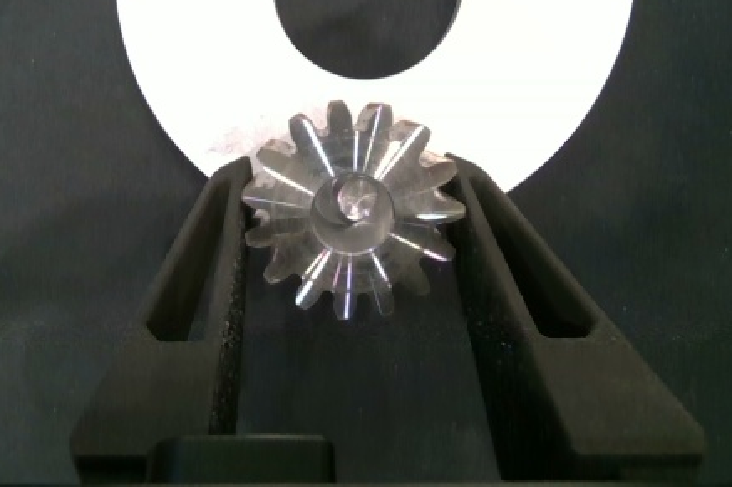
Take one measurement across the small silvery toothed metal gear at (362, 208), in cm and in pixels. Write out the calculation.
Physical span: about 3.9 cm
Edges: (256, 217), (457, 201)
Span in pixels = sqrt((457 - 256)^2 + (217 - 201)^2) = 202 px
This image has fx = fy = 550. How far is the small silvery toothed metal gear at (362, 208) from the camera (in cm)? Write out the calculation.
Distance = focal length * physical span / span in pixels = 550 * 3.9 / 202 = 10.6 cm
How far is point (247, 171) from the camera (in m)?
0.120
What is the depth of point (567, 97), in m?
0.140
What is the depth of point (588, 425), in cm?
6.4
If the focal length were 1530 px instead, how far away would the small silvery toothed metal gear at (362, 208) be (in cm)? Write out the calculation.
Distance = focal length * physical span / span in pixels = 1530 * 3.9 / 202 = 29.5 cm
